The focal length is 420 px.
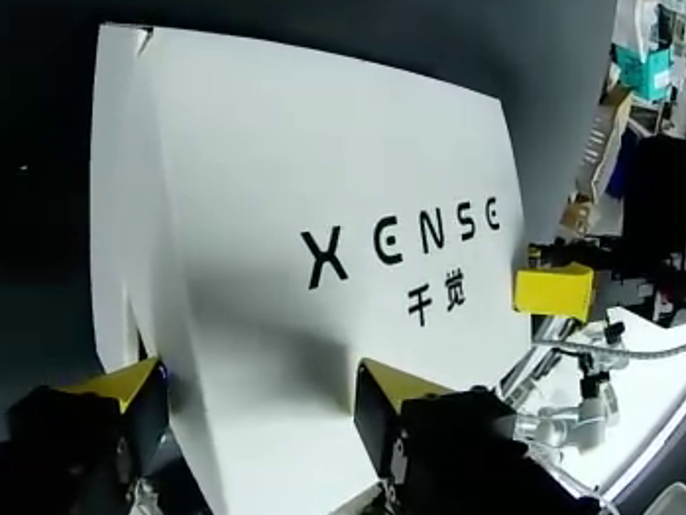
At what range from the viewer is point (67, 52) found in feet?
0.318

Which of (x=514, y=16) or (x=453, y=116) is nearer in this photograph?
(x=453, y=116)

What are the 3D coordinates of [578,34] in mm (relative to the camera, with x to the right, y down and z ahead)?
(296, -247, 385)

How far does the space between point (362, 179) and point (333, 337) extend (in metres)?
0.056

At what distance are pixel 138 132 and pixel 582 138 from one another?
64.6 cm

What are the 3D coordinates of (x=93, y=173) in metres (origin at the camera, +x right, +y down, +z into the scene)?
(-0.084, -0.028, 0.121)

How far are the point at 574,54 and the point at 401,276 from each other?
16.51 inches

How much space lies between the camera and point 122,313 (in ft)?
0.407

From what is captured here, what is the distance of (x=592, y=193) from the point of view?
1120 millimetres

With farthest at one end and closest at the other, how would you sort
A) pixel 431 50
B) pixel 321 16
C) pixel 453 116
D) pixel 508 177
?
1. pixel 508 177
2. pixel 431 50
3. pixel 453 116
4. pixel 321 16

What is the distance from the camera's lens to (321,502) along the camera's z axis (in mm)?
137

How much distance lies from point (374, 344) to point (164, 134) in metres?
0.105

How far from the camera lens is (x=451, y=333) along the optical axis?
0.195 m

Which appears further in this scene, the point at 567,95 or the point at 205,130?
the point at 567,95

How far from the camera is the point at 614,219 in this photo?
354.6 cm

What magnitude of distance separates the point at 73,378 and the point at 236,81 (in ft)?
0.503

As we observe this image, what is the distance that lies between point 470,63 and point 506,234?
11.4 centimetres

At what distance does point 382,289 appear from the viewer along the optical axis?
157 mm

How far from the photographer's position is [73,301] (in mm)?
142

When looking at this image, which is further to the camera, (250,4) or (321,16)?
(321,16)

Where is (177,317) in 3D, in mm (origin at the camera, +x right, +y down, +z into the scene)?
(-44, 17, 105)

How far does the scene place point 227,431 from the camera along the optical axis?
0.110 m

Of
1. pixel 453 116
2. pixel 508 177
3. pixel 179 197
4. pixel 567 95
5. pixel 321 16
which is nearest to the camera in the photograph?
pixel 179 197
